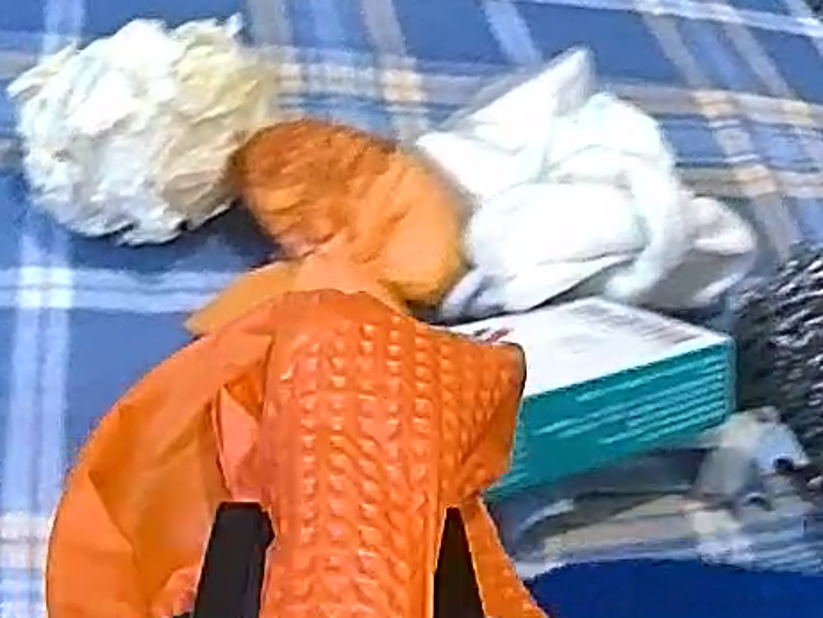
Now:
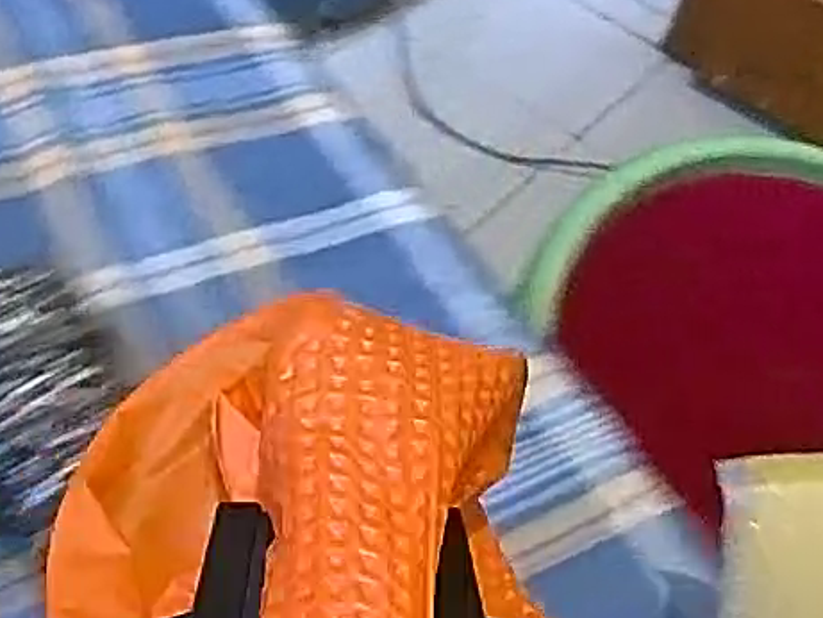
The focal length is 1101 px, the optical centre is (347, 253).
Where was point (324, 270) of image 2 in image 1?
out of view
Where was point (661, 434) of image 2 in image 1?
out of view
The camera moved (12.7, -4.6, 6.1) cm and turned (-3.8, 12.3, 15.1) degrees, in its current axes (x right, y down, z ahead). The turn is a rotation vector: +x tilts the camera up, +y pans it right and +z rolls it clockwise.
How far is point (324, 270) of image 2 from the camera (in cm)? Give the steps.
Same point in image 1: out of view, so can't triangulate
Depth by eye ~ 28.3 cm
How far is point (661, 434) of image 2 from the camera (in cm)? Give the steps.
Same point in image 1: out of view, so can't triangulate
Depth by eye ~ 48.6 cm
